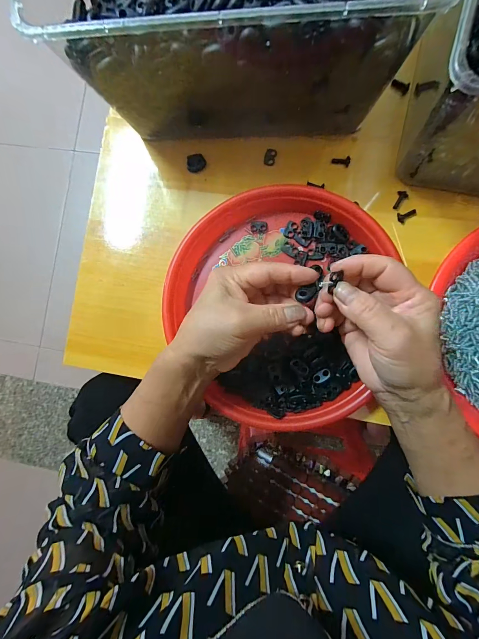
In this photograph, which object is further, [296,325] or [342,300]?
[296,325]

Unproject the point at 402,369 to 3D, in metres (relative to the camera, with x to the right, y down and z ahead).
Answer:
(0.112, 0.034, 0.202)

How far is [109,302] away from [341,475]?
452 millimetres

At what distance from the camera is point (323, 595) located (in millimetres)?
230

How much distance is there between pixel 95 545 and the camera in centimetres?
24.2

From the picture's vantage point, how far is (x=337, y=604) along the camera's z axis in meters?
0.222

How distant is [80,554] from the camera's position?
0.758 feet

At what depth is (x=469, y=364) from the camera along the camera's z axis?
275 millimetres

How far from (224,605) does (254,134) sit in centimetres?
42.8

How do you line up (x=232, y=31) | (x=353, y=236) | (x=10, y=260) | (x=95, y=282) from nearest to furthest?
(x=232, y=31) → (x=353, y=236) → (x=95, y=282) → (x=10, y=260)

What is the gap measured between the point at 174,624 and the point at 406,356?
0.752ft

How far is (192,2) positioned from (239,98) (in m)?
0.085

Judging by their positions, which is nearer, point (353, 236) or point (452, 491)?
point (452, 491)

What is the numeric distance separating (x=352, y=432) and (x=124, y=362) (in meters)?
0.458

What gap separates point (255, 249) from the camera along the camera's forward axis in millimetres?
325

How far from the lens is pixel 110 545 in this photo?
9.76 inches

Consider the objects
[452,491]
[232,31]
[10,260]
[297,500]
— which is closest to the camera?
[232,31]

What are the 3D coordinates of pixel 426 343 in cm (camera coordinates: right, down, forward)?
(12.7, 1.7, 20.1)

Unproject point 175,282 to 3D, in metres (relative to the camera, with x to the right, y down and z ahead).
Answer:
(-0.066, -0.038, 0.310)

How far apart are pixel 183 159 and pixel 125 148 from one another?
0.088 metres

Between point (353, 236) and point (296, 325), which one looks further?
point (353, 236)

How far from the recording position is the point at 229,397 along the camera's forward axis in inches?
11.93

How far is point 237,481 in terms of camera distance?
507mm
